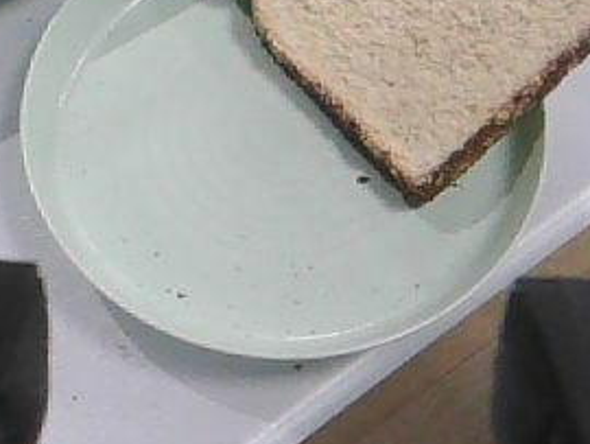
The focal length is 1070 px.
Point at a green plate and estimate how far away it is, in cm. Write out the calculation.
Location: (195, 182)
Edges: (48, 30), (469, 296)
Size in the image = sqrt((469 - 48)^2 + (296 - 30)^2) = 498 px
Actual size: about 17.6 cm
Depth = focal length * actual size / size in the image = 1070 * 17.6 / 498 = 37.8 cm
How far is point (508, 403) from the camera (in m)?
0.108
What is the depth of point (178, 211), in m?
0.375
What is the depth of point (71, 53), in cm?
39.8
